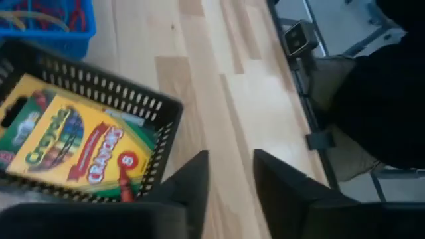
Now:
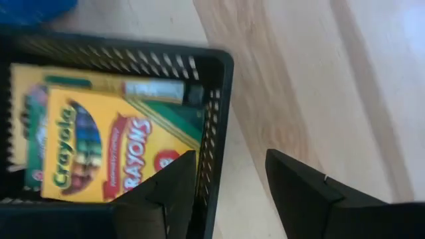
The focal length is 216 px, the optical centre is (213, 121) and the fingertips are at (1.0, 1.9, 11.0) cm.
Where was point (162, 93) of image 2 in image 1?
[131, 120]
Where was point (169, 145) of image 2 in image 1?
[131, 148]
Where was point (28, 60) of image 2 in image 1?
[38, 76]
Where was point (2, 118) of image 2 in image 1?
out of view
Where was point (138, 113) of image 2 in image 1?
[116, 125]
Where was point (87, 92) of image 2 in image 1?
[84, 104]
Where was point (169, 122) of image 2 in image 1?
[136, 135]
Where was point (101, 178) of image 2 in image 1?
[71, 163]
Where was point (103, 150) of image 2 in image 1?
[82, 143]
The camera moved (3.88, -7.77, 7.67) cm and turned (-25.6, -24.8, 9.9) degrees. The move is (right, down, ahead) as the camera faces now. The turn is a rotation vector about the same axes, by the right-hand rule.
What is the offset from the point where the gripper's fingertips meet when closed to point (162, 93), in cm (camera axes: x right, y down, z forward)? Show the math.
In image 1: (131, 120)
Lens distortion: small
With the camera's turn undone = (131, 120) rotated by (25.6, 24.8, -9.9) degrees = (219, 26)
Disparity in y = 26 - 93 = -67 px
Pixels from centre = 26 - 121 = -95 px
Depth = (focal length * move down - pixels from centre * move ahead) / disparity = (216 * (-7.77) - (-95) * 7.67) / (-67) = (-1678.32 - (-728.65)) / (-67) = -949.67 / (-67) = 14.2 cm
Right of the camera = (x - centre x) * depth / focal length = (162 - 213) * 14.2 / 216 = -3.4 cm
Down from the camera = (y - centre y) * depth / focal length = (93 - 121) * 14.2 / 216 = -1.8 cm
From the fingertips = (right, down, depth) - fingertips = (-3.4, -1.8, 14.2) - (1.0, 1.9, 11.0) = (-4.4, -3.7, 3.2) cm
Between the fingers? no
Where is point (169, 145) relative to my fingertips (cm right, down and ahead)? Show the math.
In image 1: (131, 148)
Lens distortion: small
With the camera's turn undone = (131, 148) rotated by (25.6, 24.8, -9.9) degrees = (225, 55)
Disparity in y = 55 - 145 = -90 px
Pixels from centre = 55 - 121 = -66 px
Depth = (focal length * move down - pixels from centre * move ahead) / disparity = (216 * (-7.77) - (-66) * 7.67) / (-90) = (-1678.32 - (-506.22)) / (-90) = -1172.1 / (-90) = 13.0 cm
Right of the camera = (x - centre x) * depth / focal length = (169 - 213) * 13.0 / 216 = -2.6 cm
Down from the camera = (y - centre y) * depth / focal length = (145 - 121) * 13.0 / 216 = 1.4 cm
From the fingertips = (right, down, depth) - fingertips = (-2.6, 1.4, 13.0) - (1.0, 1.9, 11.0) = (-3.6, -0.5, 2.0) cm
Between the fingers? no
